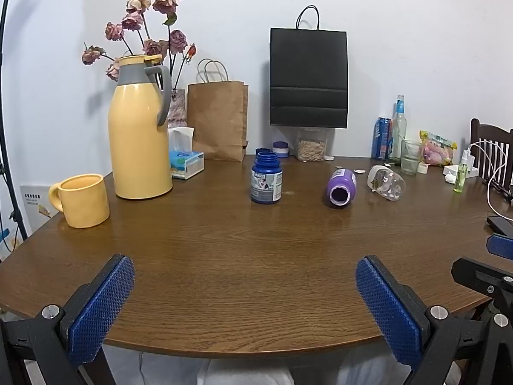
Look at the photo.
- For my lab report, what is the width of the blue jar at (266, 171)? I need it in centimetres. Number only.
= 6.0
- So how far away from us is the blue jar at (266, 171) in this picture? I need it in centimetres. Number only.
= 51.2
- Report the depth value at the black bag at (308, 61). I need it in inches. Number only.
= 29.1
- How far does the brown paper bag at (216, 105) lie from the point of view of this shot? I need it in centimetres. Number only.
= 84.0
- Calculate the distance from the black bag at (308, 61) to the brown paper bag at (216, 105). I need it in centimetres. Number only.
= 33.2
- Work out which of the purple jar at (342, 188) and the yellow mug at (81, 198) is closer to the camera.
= yellow mug
